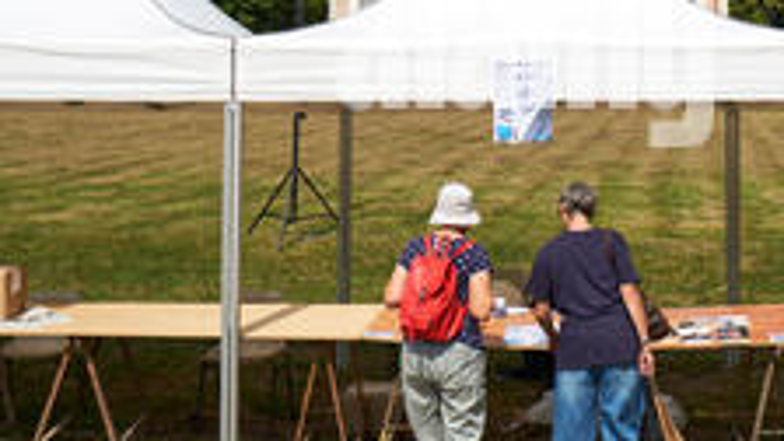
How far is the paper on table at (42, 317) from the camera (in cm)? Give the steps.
Endpoints: (9, 324), (68, 308)
Real size ≈ 35.4 cm
Size in the image = sqrt((68 - 9)^2 + (324 - 308)^2) = 61 px
Focal length ≈ 1040 px
Depth = focal length * real size / size in the image = 1040 * 35.4 / 61 = 603.5 cm
